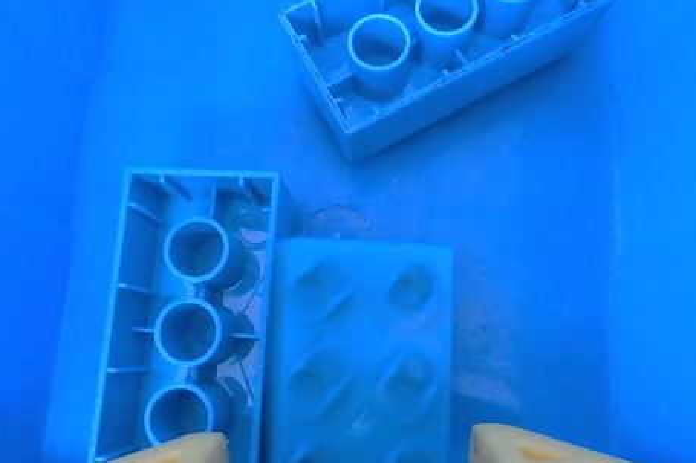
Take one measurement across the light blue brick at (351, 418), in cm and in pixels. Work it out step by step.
Physical span ≈ 2.9 cm
Opposite edges: (269, 416), (448, 421)
Apparent span = √((448 − 269)² + (421 − 416)²) = 179 px
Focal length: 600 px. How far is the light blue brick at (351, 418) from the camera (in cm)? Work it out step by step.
Distance = focal length × physical span ÷ apparent span = 600 × 2.9 ÷ 179 = 9.7 cm
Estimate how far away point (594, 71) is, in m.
0.141
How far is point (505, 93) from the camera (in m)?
0.143
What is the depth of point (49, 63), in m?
0.132
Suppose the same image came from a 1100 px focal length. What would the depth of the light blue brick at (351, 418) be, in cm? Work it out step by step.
Distance = focal length × physical span ÷ apparent span = 1100 × 2.9 ÷ 179 = 17.8 cm
